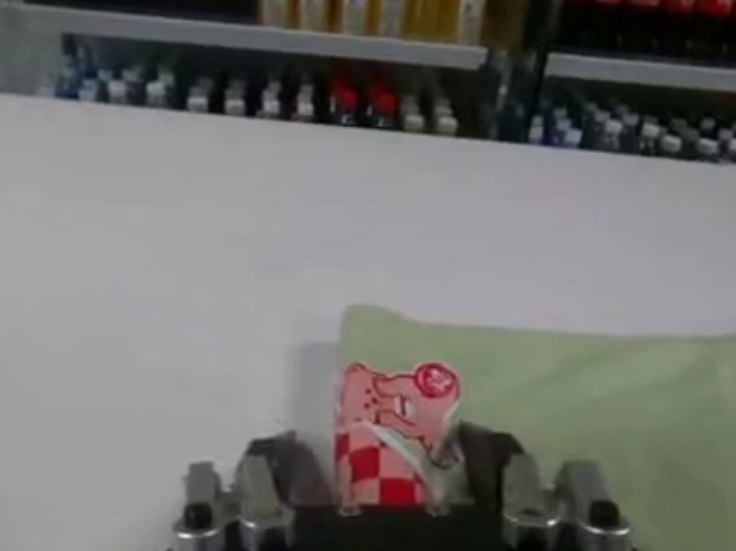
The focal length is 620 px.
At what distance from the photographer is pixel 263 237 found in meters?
0.367

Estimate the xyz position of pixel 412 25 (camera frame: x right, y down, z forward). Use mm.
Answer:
(82, -466, 1166)

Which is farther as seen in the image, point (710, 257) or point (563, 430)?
point (710, 257)

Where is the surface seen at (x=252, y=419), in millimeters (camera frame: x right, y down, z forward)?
(-47, 59, 247)

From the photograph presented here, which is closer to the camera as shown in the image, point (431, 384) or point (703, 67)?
point (431, 384)

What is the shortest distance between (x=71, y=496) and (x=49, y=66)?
127.9 cm

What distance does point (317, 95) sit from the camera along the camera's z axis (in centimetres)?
131.1

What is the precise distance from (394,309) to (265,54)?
1.188 m

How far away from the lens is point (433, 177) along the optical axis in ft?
1.531

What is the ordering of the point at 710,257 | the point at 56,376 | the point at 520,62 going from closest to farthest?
the point at 56,376, the point at 710,257, the point at 520,62

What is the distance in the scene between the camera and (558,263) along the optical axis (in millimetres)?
383

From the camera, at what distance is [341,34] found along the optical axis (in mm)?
1142

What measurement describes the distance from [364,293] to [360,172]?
0.505 feet

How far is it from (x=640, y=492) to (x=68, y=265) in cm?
29.2

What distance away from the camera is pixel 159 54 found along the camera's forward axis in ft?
4.375

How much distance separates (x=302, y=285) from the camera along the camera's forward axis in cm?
33.0

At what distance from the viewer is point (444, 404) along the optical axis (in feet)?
0.816

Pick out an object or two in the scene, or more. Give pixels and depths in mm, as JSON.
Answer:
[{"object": "red-and-white checkered graphic", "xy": [390, 436], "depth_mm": 243}, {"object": "green shirt", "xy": [677, 451], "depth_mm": 262}]
